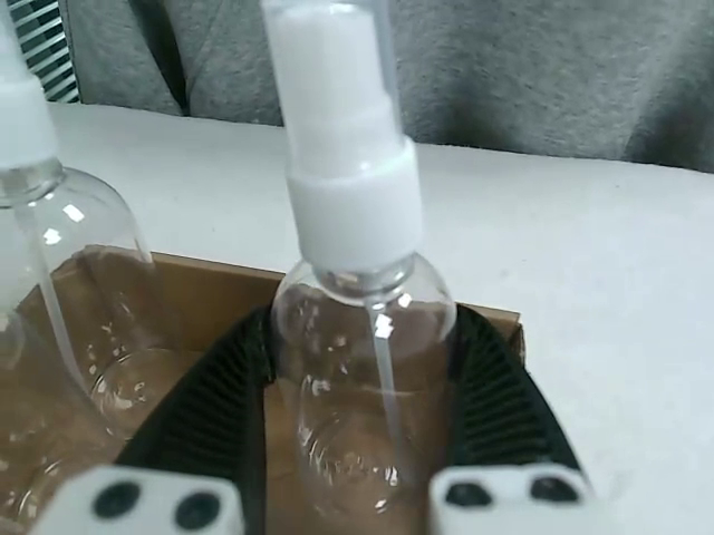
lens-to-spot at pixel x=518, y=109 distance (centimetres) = 27.2
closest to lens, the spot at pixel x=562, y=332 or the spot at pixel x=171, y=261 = spot at pixel x=171, y=261
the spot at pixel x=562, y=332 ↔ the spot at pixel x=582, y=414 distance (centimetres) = 3.4
